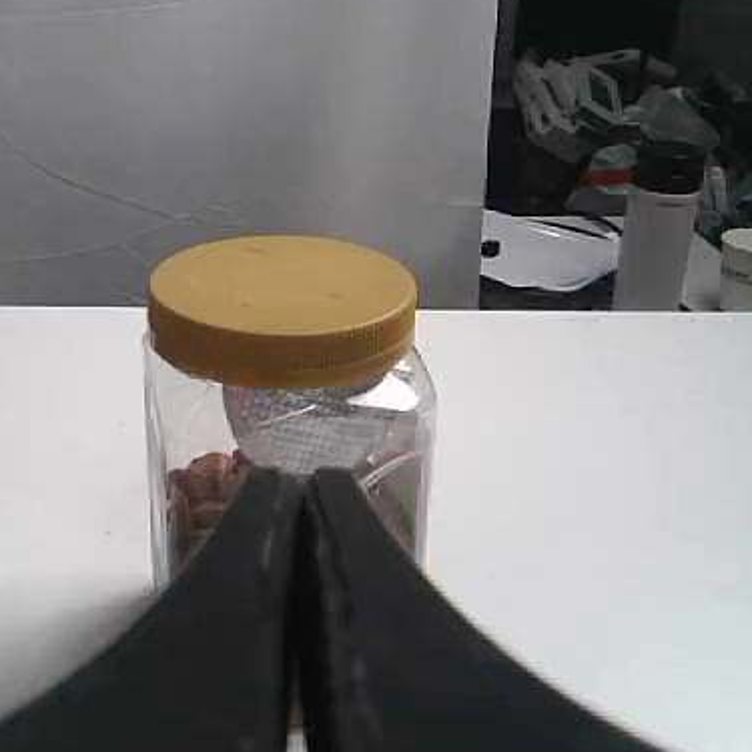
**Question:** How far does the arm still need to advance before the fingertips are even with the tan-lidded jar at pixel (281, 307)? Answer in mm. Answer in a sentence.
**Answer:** The along-axis distance from the fingertips to the tan-lidded jar at pixel (281, 307) works out to 206 millimeters.

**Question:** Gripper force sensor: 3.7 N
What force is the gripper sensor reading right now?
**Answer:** 3.7 N

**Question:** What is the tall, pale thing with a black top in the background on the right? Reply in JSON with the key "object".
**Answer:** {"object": "bottle"}

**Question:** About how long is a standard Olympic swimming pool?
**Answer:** 50 metres

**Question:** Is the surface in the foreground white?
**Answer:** Yes, it's white.

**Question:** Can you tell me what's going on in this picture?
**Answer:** A dark two-fingered gripper is reaching toward a clear jar with a brownish-yellow lid on a white table, with a cluttered area behind it.

